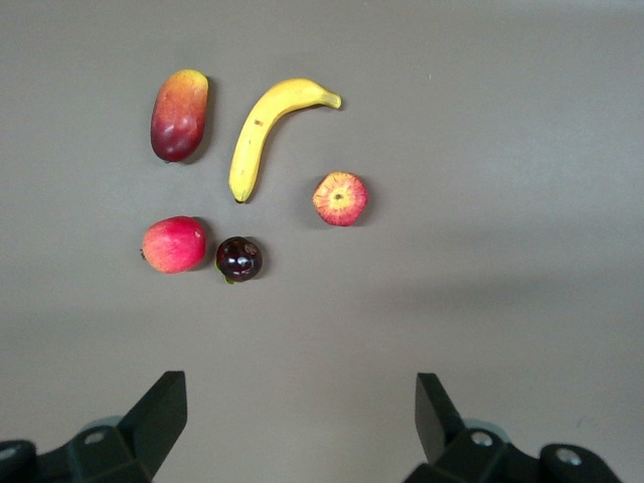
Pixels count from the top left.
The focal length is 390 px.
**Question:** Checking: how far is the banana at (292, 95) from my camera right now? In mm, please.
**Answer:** approx. 498mm

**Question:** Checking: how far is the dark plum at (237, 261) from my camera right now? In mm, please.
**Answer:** approx. 504mm

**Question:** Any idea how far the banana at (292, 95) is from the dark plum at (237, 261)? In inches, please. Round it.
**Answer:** approx. 9in

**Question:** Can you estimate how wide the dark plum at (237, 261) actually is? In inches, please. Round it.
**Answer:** approx. 2in

